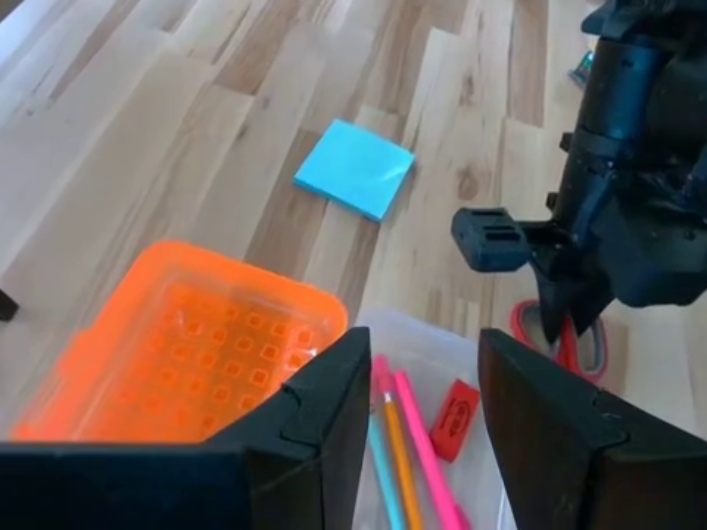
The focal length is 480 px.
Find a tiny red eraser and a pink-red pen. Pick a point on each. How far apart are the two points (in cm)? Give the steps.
Tiny red eraser: at (455, 417), depth ≈ 30.8 cm
Pink-red pen: at (421, 440), depth ≈ 29.8 cm
Difference across the image ≈ 2.5 cm
Depth difference = 30.8 − 29.8 = 1.0 cm
Straight-line distance = √(difference across the image² + depth difference²) = √(2.5² + 1.0²) = 2.7 cm
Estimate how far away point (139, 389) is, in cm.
28.4
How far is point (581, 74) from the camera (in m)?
0.527
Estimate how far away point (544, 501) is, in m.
0.074
